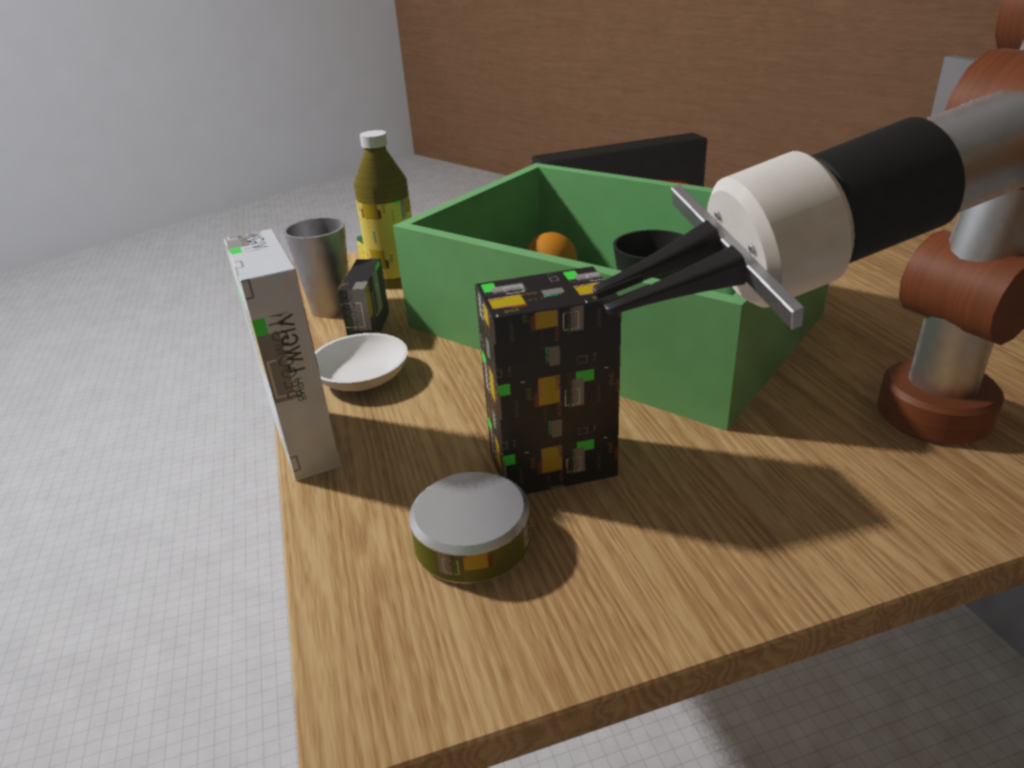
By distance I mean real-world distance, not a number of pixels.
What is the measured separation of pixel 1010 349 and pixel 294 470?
0.68 m

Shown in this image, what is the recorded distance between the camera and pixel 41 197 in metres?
3.23

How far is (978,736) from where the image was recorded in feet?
3.87

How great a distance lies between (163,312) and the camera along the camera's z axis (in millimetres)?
2762

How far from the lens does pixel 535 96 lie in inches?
143.55

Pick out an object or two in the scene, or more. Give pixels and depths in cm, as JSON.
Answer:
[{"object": "can", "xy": [470, 527], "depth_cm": 49.4}, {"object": "box", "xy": [550, 378], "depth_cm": 52.1}]

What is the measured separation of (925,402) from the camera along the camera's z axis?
58.6 centimetres

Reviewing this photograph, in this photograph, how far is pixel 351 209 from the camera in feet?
12.09

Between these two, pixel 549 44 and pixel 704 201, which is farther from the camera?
pixel 549 44

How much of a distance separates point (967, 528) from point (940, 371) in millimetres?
133

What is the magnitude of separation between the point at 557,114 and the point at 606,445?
3328mm

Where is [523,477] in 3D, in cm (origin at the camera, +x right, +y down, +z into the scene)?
(0.9, 7.2, 56.2)

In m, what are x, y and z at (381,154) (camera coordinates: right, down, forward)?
(-0.153, -0.269, 0.853)

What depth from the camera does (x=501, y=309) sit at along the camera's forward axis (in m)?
0.50

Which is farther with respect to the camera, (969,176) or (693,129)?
(693,129)

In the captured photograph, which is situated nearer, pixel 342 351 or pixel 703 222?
pixel 703 222

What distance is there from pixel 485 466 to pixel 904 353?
435 millimetres

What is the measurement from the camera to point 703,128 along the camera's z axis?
10.036 ft
